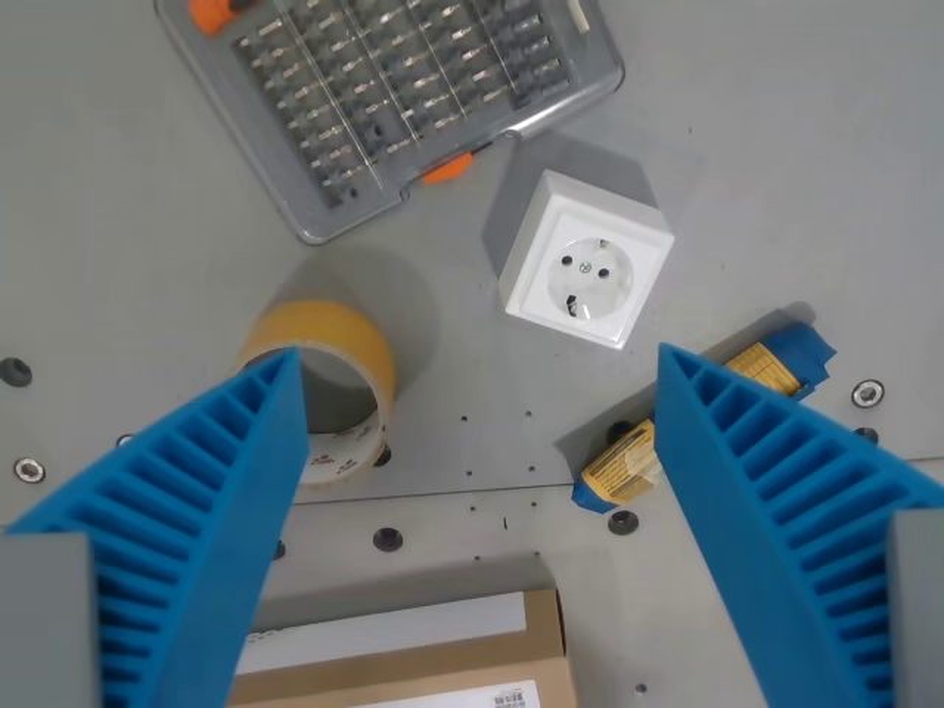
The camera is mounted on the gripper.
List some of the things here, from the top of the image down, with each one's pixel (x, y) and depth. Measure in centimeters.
screwdriver bit set case: [338, 106], 40.8 cm
white power socket: [583, 260], 42.4 cm
yellow tape roll: [328, 328], 43.8 cm
brown cardboard box: [536, 654], 49.9 cm

